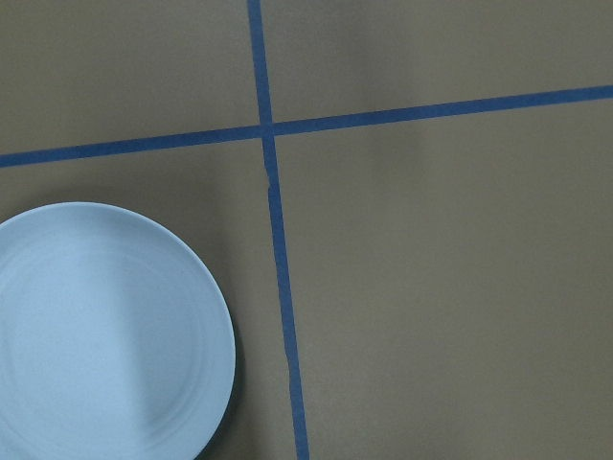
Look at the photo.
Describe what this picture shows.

A pale blue round plate, partly cut off by the left edge, lies on a plain brownish-grey surface marked with crossing dark blue lines.

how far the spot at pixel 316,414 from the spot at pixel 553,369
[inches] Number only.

7.7

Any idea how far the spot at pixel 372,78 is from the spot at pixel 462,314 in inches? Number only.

7.9

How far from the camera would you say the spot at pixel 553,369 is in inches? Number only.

14.1

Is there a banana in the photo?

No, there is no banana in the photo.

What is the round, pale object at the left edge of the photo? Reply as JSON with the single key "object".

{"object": "plate"}

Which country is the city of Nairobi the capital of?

Kenya

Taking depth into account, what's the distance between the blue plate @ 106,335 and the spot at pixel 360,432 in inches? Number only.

8.6

